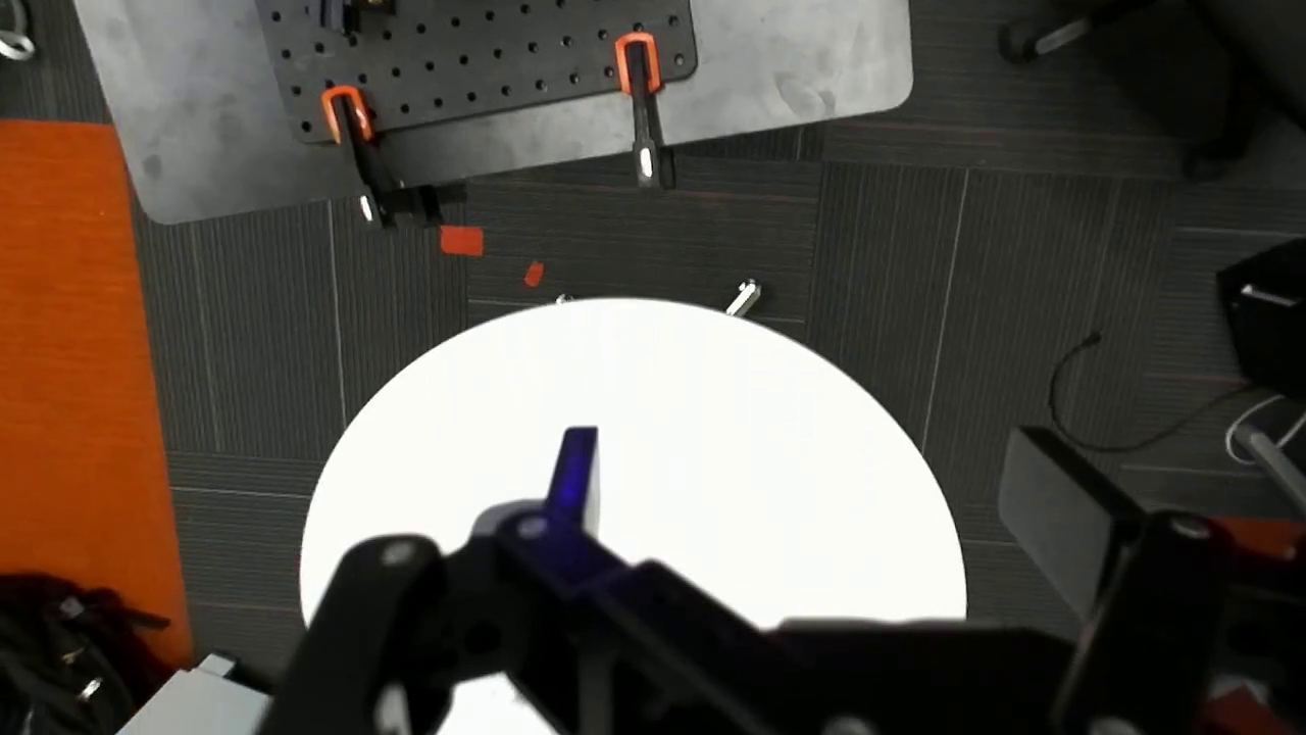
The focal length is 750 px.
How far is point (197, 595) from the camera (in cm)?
155.2
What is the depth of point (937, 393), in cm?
139.7
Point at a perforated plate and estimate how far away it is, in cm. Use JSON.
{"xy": [451, 59], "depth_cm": 57.3}
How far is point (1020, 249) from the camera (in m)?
1.33
